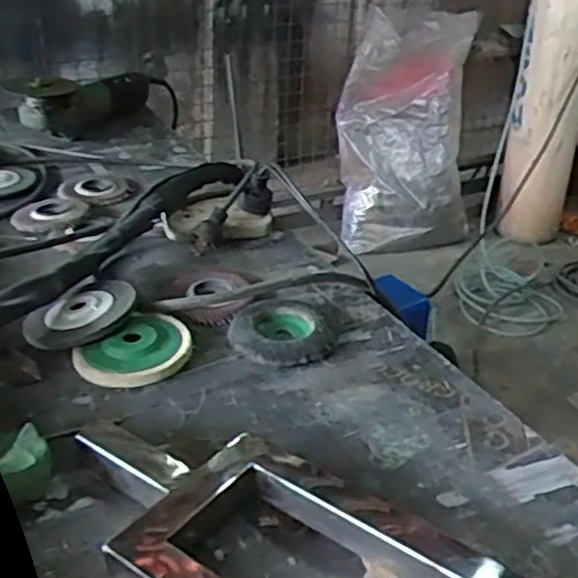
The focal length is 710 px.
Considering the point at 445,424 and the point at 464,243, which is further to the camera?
the point at 464,243

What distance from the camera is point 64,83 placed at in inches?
38.70

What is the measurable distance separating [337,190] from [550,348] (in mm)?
939

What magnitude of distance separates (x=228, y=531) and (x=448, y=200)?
81.07 inches

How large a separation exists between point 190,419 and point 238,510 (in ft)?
0.323

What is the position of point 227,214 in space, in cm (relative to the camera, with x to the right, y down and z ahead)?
(-6.7, -8.2, 77.9)

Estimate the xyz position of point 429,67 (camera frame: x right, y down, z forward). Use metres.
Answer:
(0.447, -0.702, 2.246)

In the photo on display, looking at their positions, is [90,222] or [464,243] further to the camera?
[464,243]

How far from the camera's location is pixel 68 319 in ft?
2.005

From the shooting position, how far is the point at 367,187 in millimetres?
2395

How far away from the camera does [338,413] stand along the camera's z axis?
550 millimetres

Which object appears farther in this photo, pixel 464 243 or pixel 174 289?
pixel 464 243

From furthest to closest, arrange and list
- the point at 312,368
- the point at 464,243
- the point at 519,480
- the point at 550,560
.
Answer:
the point at 464,243
the point at 312,368
the point at 519,480
the point at 550,560

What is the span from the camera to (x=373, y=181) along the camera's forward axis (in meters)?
2.393

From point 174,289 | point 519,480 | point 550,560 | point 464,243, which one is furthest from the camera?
point 464,243

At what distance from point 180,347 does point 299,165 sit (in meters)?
2.192

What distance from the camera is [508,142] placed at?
90.40 inches

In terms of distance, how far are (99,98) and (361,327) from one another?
615 mm

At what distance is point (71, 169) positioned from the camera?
37.78 inches

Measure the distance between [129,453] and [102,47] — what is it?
2322mm

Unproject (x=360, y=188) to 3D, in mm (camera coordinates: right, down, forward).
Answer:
(243, -342, 2420)

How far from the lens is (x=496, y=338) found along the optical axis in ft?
6.448

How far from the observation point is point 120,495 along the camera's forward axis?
1.551 ft
